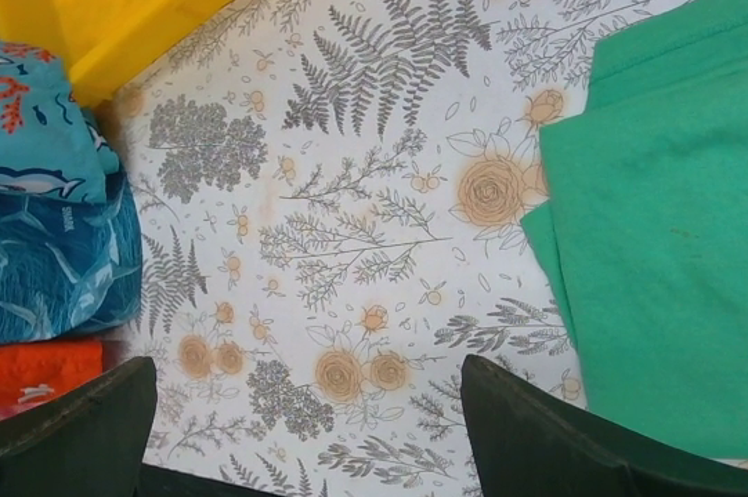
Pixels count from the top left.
The distance from the fingertips to the green cloth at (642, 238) is 8.8 inches.
